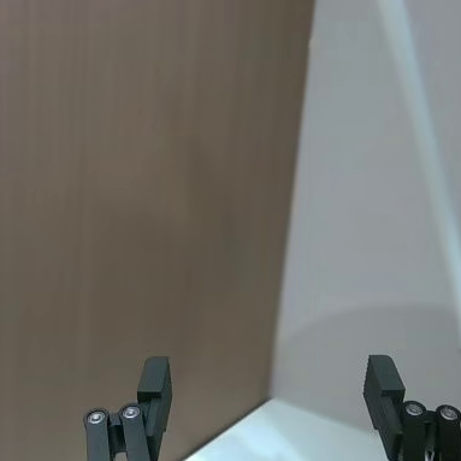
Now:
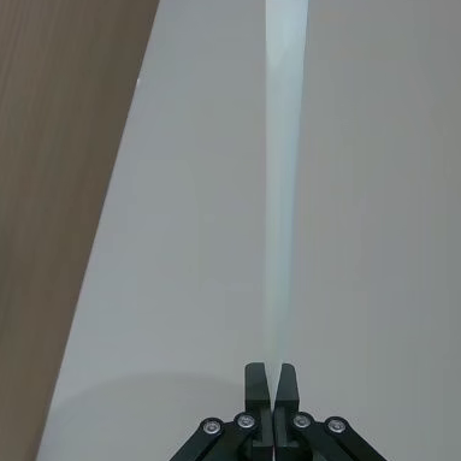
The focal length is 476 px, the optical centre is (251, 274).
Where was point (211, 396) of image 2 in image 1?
[422, 323]
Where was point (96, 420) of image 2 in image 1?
[317, 351]
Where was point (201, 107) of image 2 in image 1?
[378, 41]
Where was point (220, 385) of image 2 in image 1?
[431, 311]
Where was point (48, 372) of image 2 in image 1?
[272, 311]
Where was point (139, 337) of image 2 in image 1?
[346, 273]
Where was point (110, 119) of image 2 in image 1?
[294, 76]
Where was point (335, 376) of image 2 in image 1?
out of view
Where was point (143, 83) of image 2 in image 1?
[320, 33]
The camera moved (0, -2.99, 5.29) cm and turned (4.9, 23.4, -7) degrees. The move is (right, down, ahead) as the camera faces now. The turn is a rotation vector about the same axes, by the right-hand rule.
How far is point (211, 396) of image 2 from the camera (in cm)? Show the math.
In image 1: (422, 323)
Lens distortion: small
Corrected for the turn = (422, 323) rotated by (-4.9, -23.4, 7) degrees = (213, 369)
Shift in y = 369 - 396 = -27 px
Pixels from centre = 369 - 274 = 95 px
Depth = (focal length · move down - pixels from centre · move ahead) / shift = (476 · (-2.99) - 95 · 5.29) / (-27) = (-1423.24 - 502.55) / (-27) = -1925.79 / (-27) = 71.3 cm
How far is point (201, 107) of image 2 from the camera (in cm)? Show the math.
In image 1: (378, 41)
Lens distortion: small
Corrected for the turn = (378, 41) rotated by (-4.9, -23.4, 7) degrees = (203, 101)
Shift in y = 101 - 107 = -6 px, too small to triangulate
Depth by eye ≈ 67.7 cm
